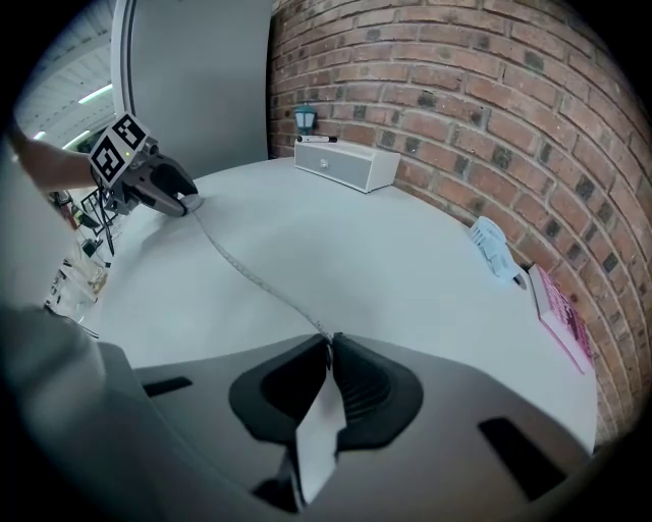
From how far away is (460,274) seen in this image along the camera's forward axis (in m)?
0.17

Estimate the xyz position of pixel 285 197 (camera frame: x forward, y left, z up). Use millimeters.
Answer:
(263, 81, 114)

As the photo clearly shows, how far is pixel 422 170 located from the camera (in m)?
0.31

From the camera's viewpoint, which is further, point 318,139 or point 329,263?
point 318,139

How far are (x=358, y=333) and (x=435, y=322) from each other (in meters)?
0.08

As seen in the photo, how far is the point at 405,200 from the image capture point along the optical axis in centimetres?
31.6

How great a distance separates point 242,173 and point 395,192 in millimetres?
407

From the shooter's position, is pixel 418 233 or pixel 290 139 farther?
pixel 290 139

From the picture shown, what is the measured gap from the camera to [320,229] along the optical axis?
20.4 cm

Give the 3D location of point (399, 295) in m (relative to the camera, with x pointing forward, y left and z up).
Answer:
(0.143, -0.069, -0.035)

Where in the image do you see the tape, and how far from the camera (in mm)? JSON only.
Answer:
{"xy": [249, 273], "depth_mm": 144}

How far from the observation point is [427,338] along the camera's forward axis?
4.45 inches

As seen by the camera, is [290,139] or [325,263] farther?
[290,139]

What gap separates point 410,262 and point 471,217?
26.6 cm

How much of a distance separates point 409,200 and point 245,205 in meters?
0.34

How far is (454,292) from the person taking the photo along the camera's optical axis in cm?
15.0

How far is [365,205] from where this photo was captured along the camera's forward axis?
26.8cm

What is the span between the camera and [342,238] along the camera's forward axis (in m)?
0.20
